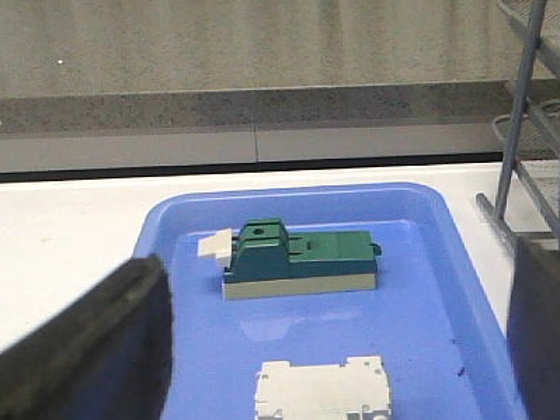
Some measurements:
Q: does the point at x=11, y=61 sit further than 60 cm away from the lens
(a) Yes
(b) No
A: (a)
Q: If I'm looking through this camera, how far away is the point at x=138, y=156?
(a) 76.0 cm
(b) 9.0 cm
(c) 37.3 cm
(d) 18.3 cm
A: (a)
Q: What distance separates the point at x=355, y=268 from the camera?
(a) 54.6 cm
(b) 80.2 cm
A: (a)
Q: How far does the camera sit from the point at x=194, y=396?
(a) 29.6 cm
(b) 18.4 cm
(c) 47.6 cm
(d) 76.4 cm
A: (c)
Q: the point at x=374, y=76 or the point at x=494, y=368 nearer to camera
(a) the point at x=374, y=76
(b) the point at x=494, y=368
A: (b)
